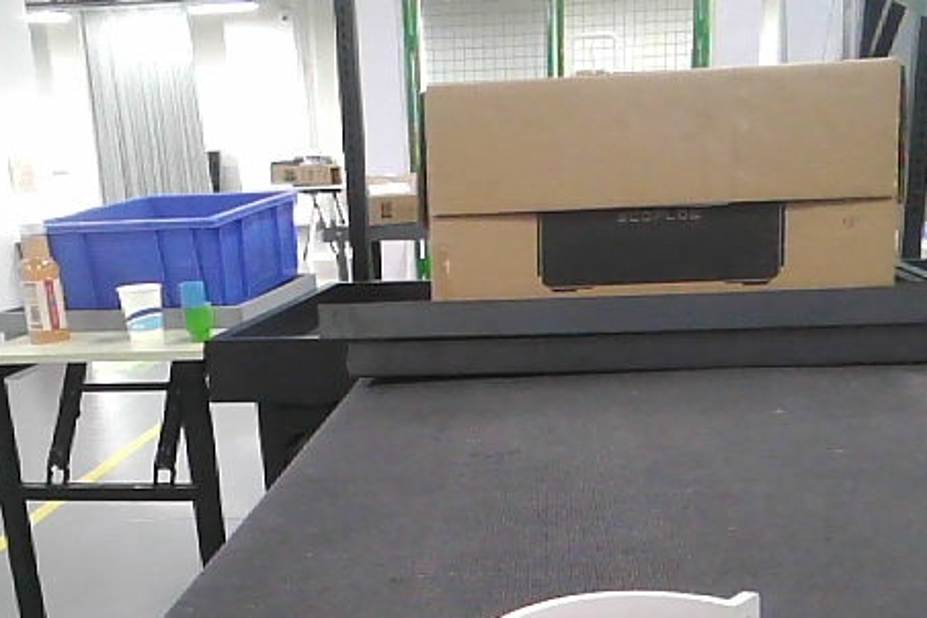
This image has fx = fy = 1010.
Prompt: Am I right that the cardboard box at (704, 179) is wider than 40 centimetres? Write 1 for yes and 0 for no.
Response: 0

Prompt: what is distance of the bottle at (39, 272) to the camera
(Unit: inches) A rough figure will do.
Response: Around 67 inches.

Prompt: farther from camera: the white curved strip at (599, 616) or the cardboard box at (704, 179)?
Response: The more distant is the cardboard box.

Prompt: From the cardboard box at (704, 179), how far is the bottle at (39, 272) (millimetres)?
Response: That's roughly 1153 millimetres.

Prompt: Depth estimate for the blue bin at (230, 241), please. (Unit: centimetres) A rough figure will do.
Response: I'd say 184 centimetres.

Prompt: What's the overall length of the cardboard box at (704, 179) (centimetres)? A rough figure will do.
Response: Looks like 47 centimetres.

